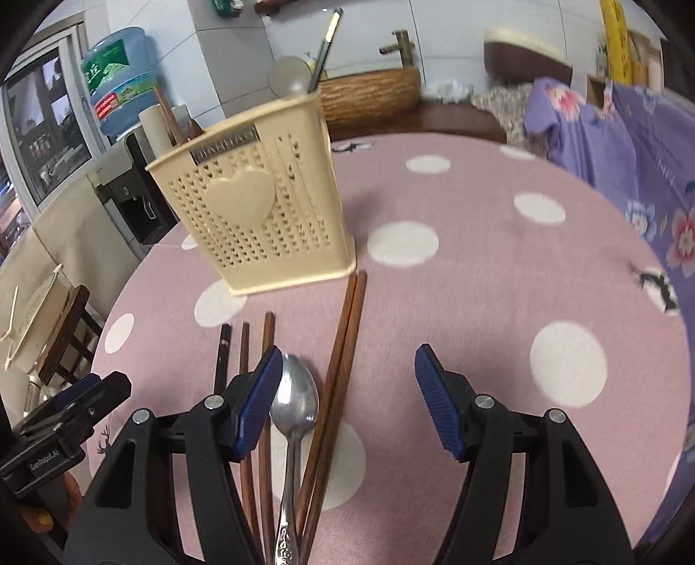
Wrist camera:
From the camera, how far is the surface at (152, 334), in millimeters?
243 millimeters

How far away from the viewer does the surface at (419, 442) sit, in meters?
0.131 meters

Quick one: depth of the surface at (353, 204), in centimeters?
32.6 centimeters

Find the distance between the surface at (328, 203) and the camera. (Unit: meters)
0.187 meters

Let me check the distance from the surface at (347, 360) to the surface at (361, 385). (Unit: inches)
0.8 inches

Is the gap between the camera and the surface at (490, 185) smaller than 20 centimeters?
no

